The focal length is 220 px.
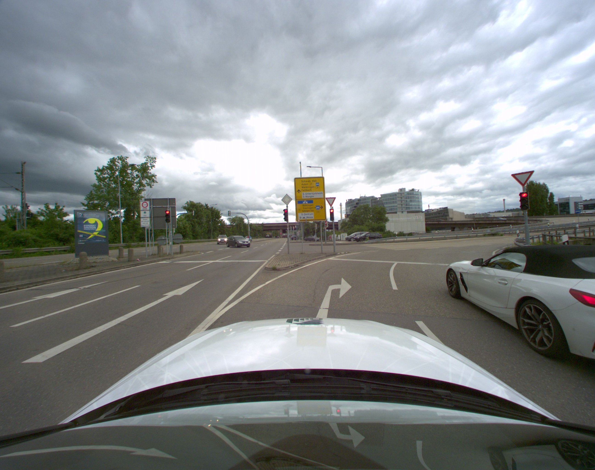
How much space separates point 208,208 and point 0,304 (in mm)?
66748

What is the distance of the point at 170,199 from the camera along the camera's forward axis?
17.4m

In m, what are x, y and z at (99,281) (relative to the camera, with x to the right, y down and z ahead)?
(-7.14, 1.66, 7.86)

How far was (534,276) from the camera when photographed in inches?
119

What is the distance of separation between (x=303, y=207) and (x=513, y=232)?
1470 inches

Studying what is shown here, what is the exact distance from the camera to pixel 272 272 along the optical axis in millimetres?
8967

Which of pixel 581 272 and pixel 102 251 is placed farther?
pixel 102 251

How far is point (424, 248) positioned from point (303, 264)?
510 inches

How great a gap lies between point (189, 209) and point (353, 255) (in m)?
50.7

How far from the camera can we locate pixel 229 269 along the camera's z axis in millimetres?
10167

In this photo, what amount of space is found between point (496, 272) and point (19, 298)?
10.9 meters

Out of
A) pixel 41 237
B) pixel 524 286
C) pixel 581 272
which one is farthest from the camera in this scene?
pixel 41 237

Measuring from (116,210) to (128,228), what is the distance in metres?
5.48

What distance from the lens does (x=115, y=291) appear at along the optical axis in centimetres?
645

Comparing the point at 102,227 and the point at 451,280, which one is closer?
the point at 451,280

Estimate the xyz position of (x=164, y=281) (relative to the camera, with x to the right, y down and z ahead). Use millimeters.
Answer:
(-4680, 1625, 7608)

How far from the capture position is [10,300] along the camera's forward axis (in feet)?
18.4

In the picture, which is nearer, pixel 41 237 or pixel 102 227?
pixel 102 227

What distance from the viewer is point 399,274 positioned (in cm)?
799

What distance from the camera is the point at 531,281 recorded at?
294 centimetres

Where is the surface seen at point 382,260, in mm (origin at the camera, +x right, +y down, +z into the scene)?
(4353, 1411, 12005)

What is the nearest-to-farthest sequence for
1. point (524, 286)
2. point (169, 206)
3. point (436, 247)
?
point (524, 286), point (169, 206), point (436, 247)

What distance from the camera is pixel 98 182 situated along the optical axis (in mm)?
29370
